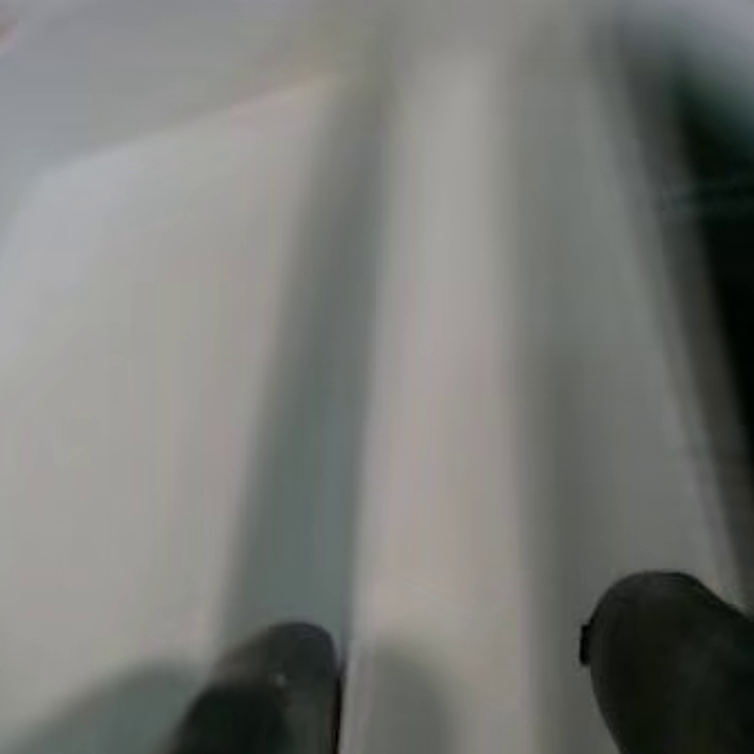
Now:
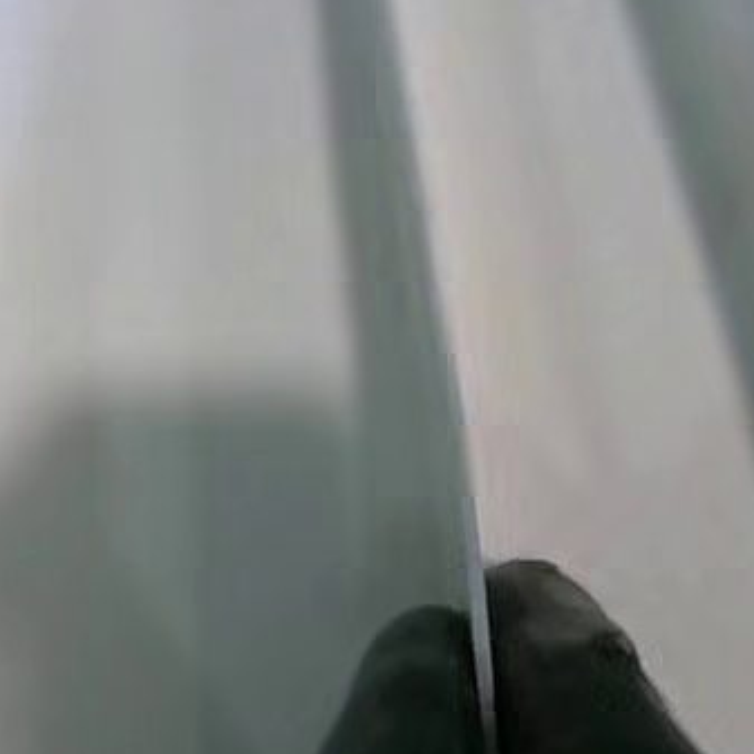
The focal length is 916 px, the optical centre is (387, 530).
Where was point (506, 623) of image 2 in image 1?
on the gripper
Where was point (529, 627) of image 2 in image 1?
on the gripper
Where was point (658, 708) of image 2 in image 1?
on the gripper
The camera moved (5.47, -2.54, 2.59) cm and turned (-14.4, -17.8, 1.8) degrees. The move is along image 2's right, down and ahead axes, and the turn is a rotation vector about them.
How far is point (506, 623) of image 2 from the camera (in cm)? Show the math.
Same point in image 1: it moves with the camera, so can't triangulate
Depth by eye ≈ 8.1 cm
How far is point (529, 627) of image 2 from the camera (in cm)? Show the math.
Same point in image 1: it moves with the camera, so can't triangulate
Depth by eye ≈ 7.8 cm
